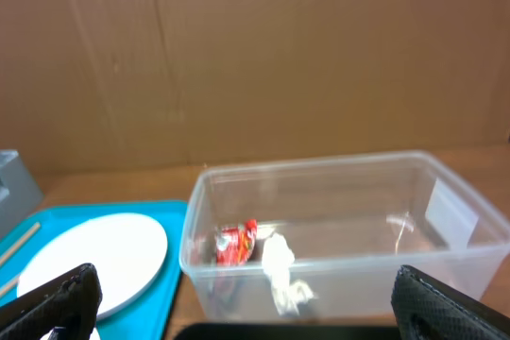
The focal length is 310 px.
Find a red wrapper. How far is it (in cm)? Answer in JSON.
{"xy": [235, 239], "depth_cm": 42.6}
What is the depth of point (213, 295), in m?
0.312
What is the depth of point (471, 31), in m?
0.538
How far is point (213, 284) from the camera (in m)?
0.299
